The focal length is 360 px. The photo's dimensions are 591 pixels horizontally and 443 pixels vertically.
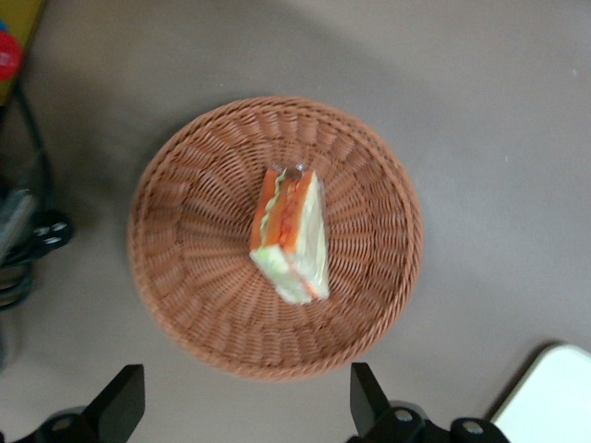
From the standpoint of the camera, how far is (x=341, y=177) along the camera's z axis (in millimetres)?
384

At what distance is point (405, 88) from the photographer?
1.248 feet

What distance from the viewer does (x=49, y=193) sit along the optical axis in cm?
38.0

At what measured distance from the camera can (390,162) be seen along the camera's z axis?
1.133 feet

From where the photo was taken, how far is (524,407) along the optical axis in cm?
46.6

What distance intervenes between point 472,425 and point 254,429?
0.430 metres

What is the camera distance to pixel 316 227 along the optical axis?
13.07 inches

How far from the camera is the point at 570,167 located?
16.00 inches

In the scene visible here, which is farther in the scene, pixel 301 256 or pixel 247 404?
pixel 247 404

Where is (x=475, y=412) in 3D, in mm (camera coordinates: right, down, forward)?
(233, 245, 468)

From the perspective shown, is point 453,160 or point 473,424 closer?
point 473,424

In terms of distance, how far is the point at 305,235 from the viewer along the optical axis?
0.292 m

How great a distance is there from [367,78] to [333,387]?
36.8cm

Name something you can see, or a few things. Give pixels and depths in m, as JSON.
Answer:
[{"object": "basket", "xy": [193, 232], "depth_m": 0.389}, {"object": "sandwich", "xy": [291, 235], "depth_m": 0.280}]

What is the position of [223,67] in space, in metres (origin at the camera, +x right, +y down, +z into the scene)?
(-0.076, -0.163, 0.368)

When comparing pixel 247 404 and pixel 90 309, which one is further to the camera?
pixel 247 404

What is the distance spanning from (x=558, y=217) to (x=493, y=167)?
0.103 m

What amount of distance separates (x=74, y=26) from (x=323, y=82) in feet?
0.834
